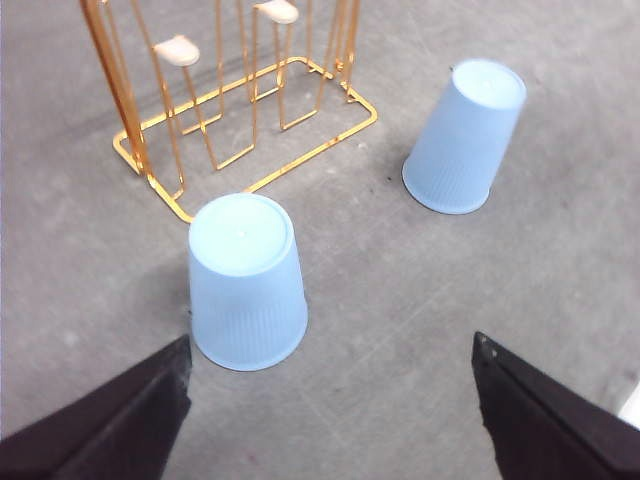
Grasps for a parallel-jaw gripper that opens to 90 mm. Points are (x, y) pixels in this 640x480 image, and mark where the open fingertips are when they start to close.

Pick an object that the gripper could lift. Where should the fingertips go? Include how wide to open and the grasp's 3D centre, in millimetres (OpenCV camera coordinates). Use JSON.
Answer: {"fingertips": [[423, 103], [523, 140]], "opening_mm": 84, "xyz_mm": [113, -95, 367]}

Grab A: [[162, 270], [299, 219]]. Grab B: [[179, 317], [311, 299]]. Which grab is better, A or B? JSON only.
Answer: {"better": "A", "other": "slips"}

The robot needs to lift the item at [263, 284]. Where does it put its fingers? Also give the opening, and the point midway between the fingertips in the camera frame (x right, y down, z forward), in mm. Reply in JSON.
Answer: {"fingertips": [[173, 284], [311, 262]], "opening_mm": 81, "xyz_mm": [-52, 20, 269]}

